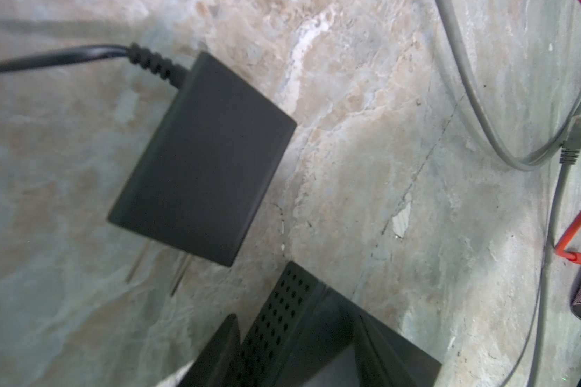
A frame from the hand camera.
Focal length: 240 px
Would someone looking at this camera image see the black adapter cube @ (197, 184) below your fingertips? No.
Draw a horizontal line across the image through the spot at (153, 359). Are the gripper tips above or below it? The gripper tips appear above the spot at (153, 359) in the image.
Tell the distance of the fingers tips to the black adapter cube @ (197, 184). That's about 65 mm.
